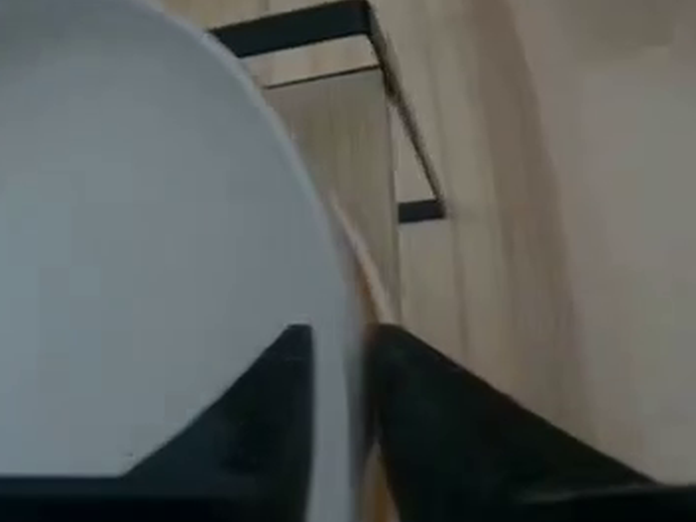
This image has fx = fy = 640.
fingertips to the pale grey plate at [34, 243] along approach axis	4.9 cm
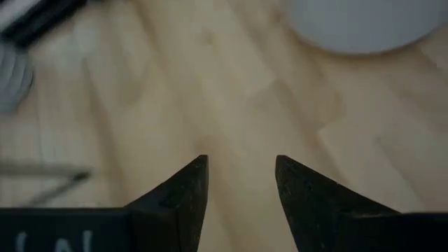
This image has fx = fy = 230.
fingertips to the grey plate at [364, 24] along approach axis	19.5 cm
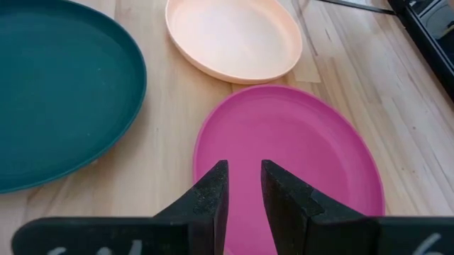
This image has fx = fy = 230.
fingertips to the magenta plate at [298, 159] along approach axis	12.7 cm
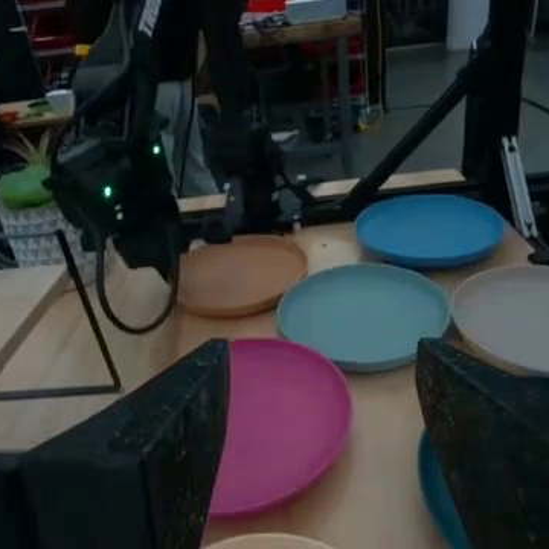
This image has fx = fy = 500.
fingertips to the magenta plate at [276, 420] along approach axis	26.8 cm
